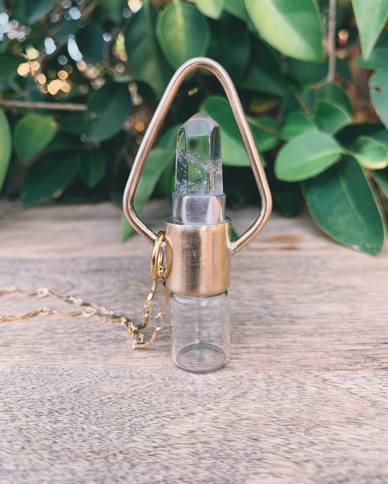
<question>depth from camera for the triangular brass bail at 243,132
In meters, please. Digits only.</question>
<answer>0.155</answer>
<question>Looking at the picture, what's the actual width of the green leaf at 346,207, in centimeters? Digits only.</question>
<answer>2.3</answer>
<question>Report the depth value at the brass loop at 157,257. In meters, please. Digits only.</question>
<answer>0.157</answer>
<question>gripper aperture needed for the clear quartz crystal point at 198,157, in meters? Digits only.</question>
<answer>0.011</answer>
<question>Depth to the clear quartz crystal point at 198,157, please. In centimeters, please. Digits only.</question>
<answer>15.3</answer>
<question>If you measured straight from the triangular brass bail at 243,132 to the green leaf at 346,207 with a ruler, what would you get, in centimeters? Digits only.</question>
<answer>8.6</answer>
